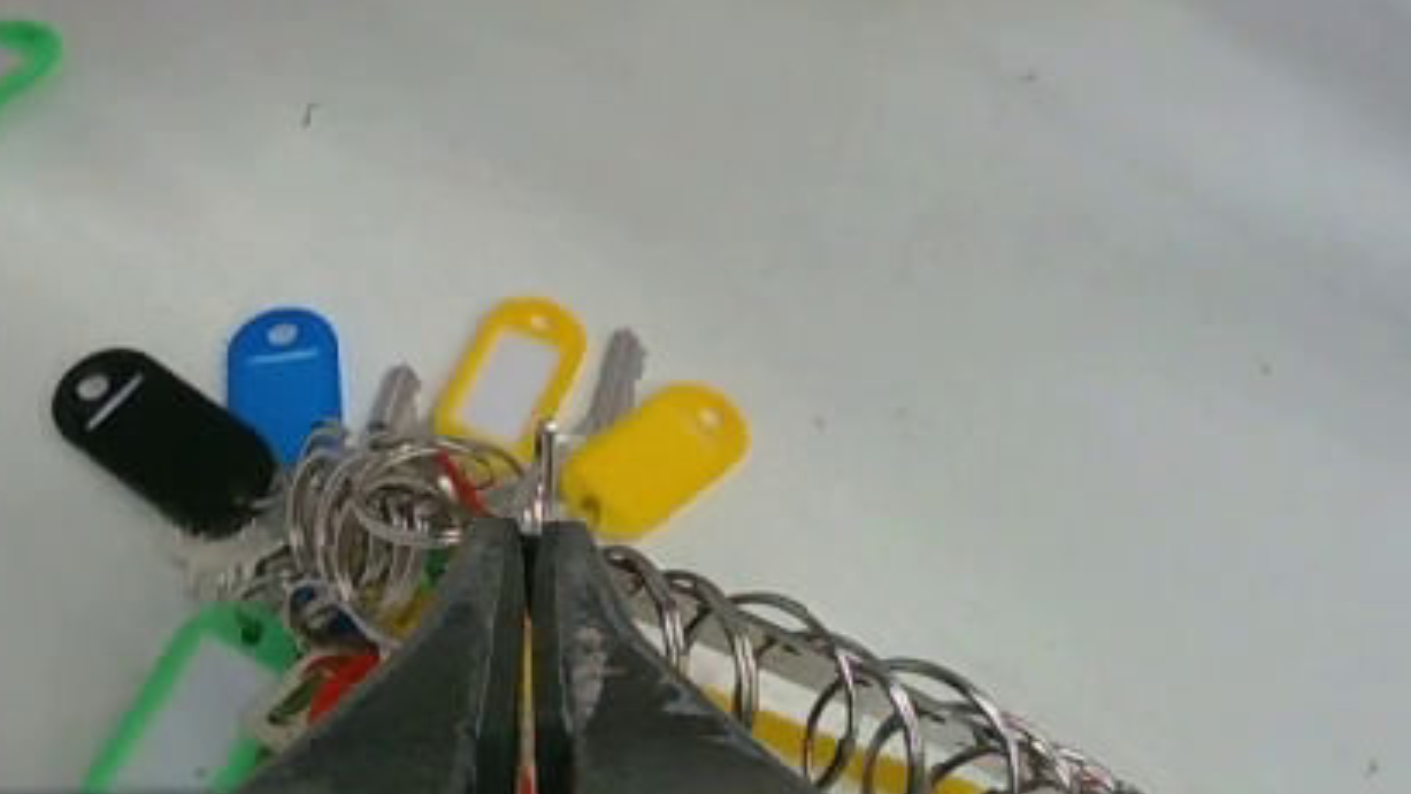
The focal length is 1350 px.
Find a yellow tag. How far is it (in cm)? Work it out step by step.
Position in the image: (681, 440)
Edge pixels: (626, 419), (683, 501)
Size in the image = √((683 - 626)² + (501 - 419)²) = 100 px
Actual size ≈ 2.0 cm
Depth = focal length · actual size / size in the image = 1350 · 2.0 / 100 = 27.0 cm
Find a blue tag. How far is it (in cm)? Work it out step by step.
Position in the image: (281, 360)
Edge pixels: (242, 418), (333, 333)
Size in the image = √((333 - 242)² + (418 - 333)²) = 125 px
Actual size ≈ 2.5 cm
Depth = focal length · actual size / size in the image = 1350 · 2.5 / 125 = 27.0 cm
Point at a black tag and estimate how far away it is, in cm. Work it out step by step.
Position in the image: (198, 464)
Edge pixels: (129, 486), (198, 391)
Size in the image = √((198 - 129)² + (486 - 391)²) = 117 px
Actual size ≈ 2.2 cm
Depth = focal length · actual size / size in the image = 1350 · 2.2 / 117 = 25.4 cm
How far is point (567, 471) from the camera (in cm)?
26.5
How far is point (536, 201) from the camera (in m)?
0.314
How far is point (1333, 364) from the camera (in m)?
0.342
